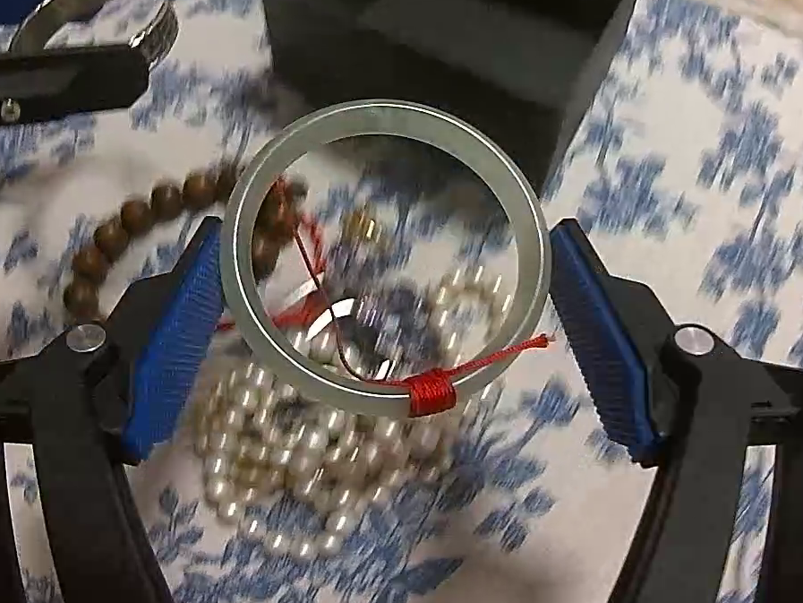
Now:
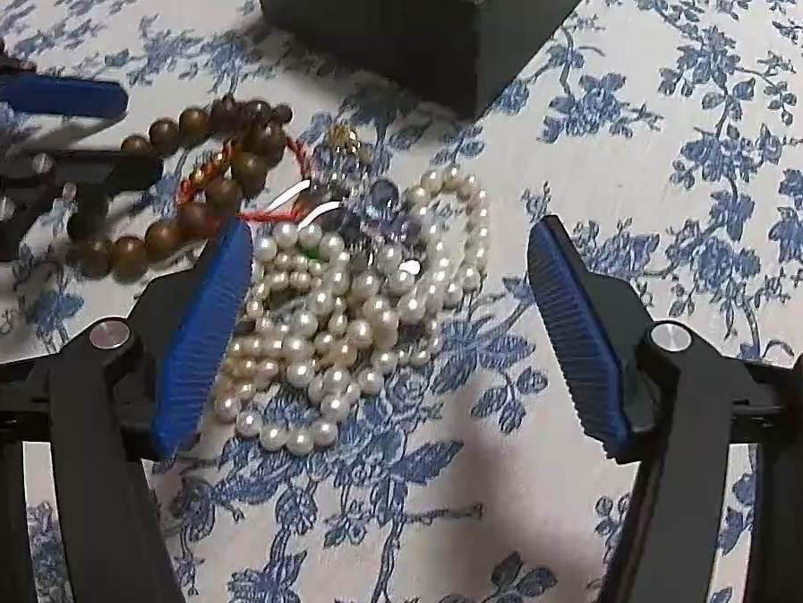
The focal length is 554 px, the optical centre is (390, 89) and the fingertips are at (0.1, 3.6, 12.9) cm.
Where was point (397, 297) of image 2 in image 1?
[409, 426]
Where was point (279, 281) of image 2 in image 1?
[288, 396]
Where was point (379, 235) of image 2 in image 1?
[395, 351]
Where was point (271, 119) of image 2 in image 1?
[285, 194]
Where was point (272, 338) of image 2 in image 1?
[279, 449]
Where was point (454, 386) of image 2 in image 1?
[460, 504]
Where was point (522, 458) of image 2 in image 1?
[520, 576]
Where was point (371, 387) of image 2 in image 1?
[377, 501]
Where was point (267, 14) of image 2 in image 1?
[279, 68]
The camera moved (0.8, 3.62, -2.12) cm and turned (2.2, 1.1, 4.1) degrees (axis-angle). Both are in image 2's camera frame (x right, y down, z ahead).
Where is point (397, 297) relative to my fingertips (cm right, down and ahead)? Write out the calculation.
Same point in image 1: (409, 426)
Lens distortion: too large to triangulate
Depth by eye ≈ 14.6 cm
Right of the camera ≈ 0.2 cm
Down from the camera ≈ 5.8 cm
From the fingertips = (right, down, depth) - fingertips = (0.2, 5.8, 14.6) - (0.1, 3.6, 12.9) = (0.1, 2.2, 1.7) cm
Would closing now pinch that exact spot? no
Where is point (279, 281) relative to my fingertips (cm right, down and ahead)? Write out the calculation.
Same point in image 1: (288, 396)
Lens distortion: too large to triangulate
Depth by eye ≈ 15.5 cm
Right of the camera ≈ -3.3 cm
Down from the camera ≈ 5.7 cm
From the fingertips = (right, down, depth) - fingertips = (-3.3, 5.7, 15.5) - (0.1, 3.6, 12.9) = (-3.4, 2.1, 2.6) cm
Would closing now pinch that exact spot? no
